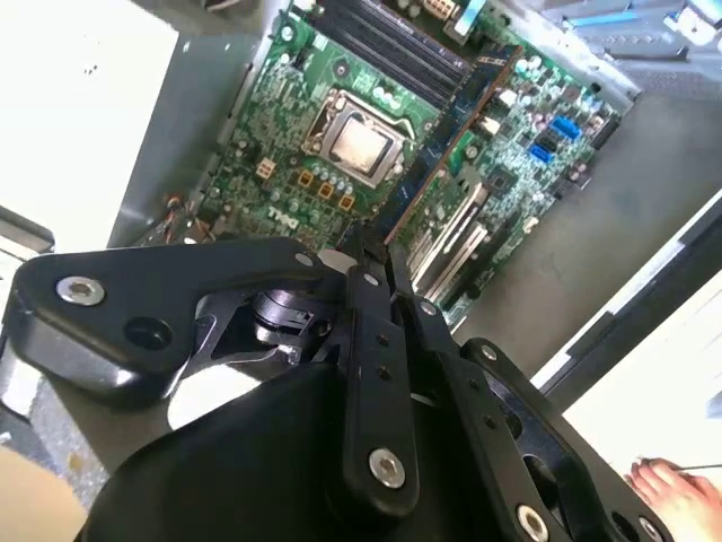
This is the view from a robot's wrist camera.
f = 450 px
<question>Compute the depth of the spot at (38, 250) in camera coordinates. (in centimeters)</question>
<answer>22.0 centimeters.</answer>
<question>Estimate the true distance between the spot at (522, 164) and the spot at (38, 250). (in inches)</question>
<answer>12.6 inches.</answer>
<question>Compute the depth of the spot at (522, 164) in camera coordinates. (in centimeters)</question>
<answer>34.4 centimeters.</answer>
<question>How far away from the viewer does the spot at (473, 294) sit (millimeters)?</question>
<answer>391 millimeters.</answer>
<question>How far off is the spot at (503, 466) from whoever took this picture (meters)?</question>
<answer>0.071 meters.</answer>
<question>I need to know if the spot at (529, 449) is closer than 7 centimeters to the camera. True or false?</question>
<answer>False.</answer>
